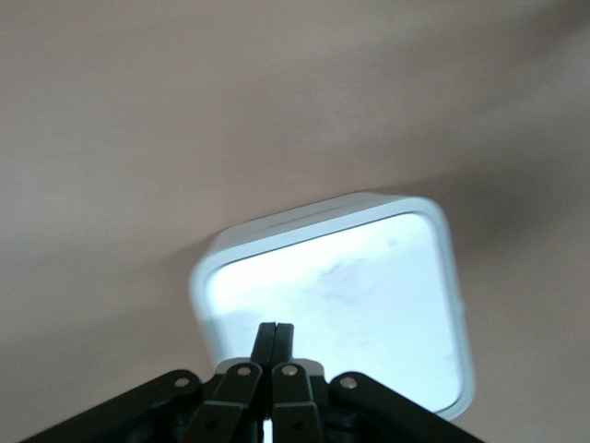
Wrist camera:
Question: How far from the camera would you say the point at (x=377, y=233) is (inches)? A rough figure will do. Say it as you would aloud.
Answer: Eight inches

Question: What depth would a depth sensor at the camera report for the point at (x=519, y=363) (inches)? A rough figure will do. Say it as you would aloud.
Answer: Fourteen inches

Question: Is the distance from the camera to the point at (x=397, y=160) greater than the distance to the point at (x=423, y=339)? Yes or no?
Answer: Yes

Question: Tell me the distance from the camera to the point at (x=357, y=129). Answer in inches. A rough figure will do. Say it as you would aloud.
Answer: Twelve inches

